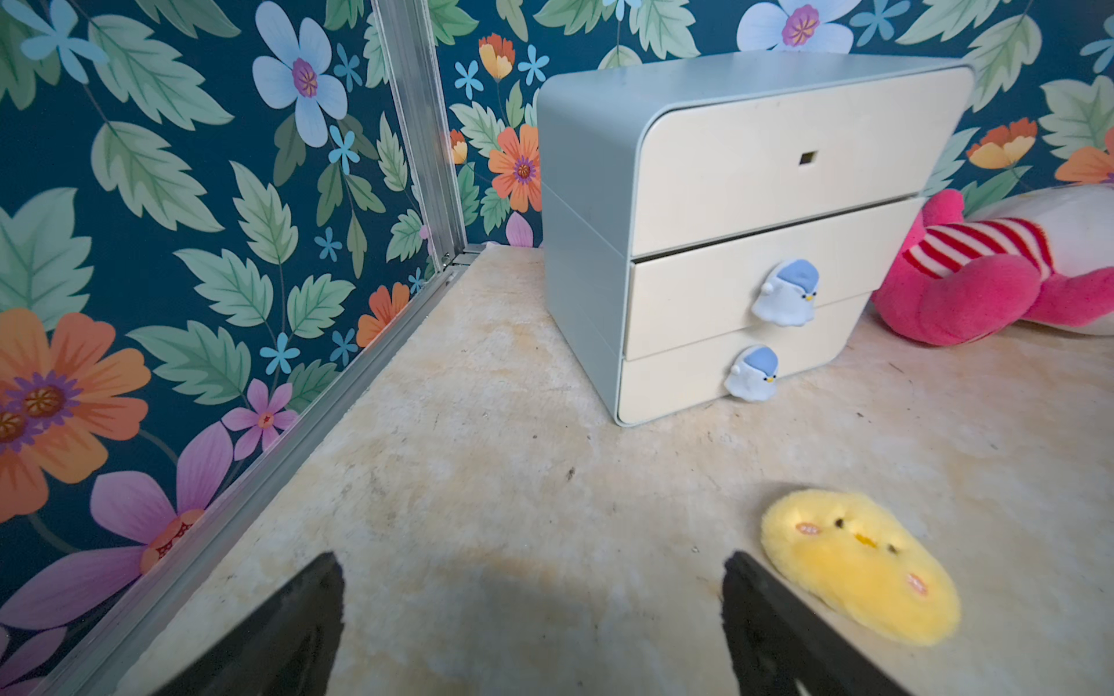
Looking at the picture, what's the actual width of the yellow plush?
46 mm.

What depth would a depth sensor at the camera report for the yellow plush?
162 mm.

